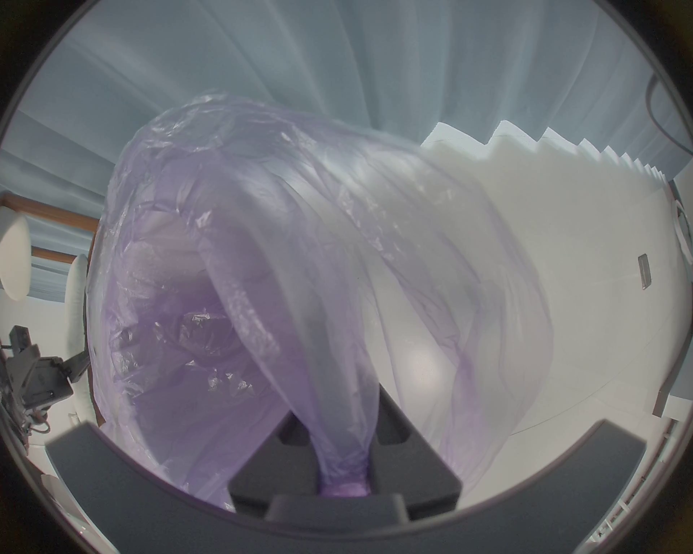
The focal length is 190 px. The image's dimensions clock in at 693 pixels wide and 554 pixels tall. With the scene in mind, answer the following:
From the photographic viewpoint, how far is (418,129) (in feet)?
1.06

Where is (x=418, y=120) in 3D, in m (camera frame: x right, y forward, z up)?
(0.152, 0.300, 0.327)

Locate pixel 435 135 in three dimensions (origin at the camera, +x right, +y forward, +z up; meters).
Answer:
(0.248, 0.405, 0.394)

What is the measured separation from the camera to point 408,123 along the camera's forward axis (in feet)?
1.05

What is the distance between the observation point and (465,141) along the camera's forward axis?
378mm

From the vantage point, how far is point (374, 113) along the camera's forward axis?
33.2 cm

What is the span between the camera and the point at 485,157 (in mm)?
362

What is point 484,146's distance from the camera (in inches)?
14.24

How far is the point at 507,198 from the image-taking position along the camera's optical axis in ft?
1.12

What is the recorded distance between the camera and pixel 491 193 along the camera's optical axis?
35.8cm

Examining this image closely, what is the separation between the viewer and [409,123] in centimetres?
31.6
